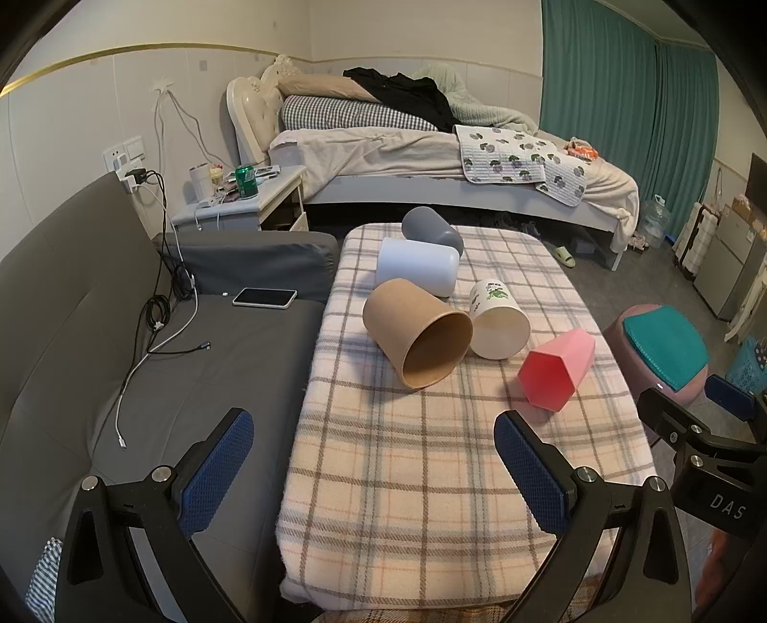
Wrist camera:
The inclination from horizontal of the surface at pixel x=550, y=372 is 82 deg.
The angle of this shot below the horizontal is 41 deg.
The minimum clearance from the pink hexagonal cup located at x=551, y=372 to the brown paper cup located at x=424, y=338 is 6.0 centimeters.
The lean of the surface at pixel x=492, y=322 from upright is 10 deg.
